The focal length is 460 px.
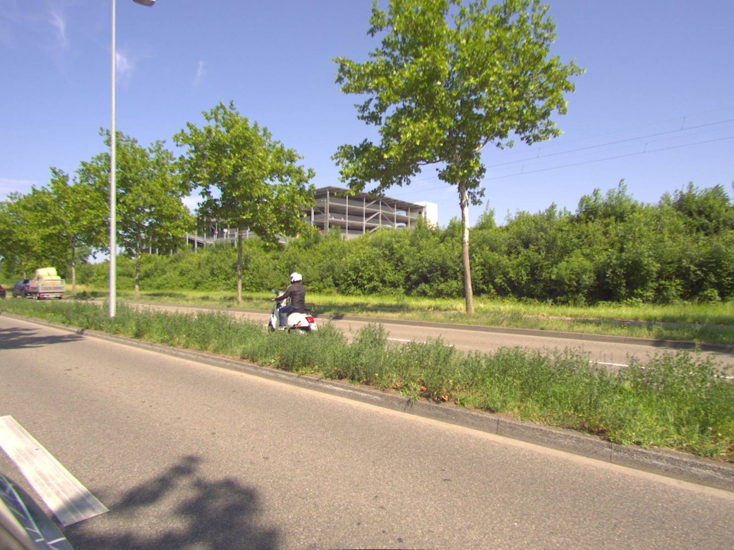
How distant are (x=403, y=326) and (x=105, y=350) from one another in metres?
8.56

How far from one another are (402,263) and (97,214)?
2172 cm

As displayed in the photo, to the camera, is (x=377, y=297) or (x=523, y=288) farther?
(x=377, y=297)

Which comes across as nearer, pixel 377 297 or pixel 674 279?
pixel 674 279

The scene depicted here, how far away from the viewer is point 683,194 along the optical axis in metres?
25.6

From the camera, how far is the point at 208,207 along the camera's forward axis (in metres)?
27.4

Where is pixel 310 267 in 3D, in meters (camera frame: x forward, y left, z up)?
(41.73, 5.06, 0.66)

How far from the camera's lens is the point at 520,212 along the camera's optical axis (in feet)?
113

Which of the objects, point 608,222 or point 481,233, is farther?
point 481,233

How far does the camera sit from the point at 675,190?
84.5 ft

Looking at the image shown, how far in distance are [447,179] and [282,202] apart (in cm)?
1088

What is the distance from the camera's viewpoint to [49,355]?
30.6 feet

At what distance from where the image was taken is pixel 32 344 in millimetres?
11191

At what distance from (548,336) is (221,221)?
879 inches

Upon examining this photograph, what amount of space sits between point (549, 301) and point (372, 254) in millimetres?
15195

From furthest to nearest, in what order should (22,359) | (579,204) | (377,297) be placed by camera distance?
1. (377,297)
2. (579,204)
3. (22,359)

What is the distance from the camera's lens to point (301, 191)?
1035 inches

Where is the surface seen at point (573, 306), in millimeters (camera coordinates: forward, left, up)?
(21062, -9665, -1422)

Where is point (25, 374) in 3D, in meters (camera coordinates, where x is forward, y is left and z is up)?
(7.52, 5.46, -1.54)

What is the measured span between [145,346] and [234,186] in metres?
17.1

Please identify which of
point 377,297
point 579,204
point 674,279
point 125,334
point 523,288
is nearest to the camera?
point 125,334

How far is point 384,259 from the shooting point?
119ft

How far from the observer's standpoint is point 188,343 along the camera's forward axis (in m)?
9.03
